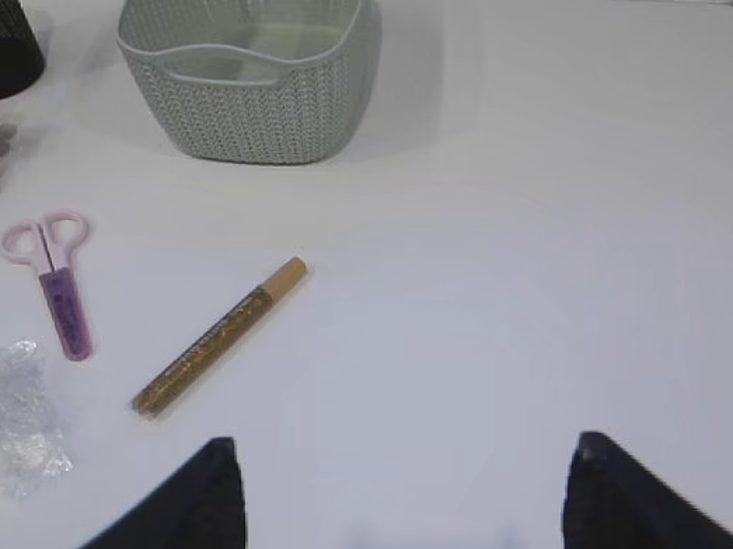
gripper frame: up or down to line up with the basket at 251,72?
up
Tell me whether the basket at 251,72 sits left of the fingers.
yes
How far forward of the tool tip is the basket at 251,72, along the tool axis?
0.34 metres
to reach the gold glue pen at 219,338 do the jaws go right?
no
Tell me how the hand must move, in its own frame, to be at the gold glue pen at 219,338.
0.10 metres to the left, 0.10 metres down, 0.25 metres forward
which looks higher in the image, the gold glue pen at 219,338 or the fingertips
the gold glue pen at 219,338
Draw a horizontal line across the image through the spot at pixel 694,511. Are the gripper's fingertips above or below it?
above
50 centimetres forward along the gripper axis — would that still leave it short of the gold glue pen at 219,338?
no
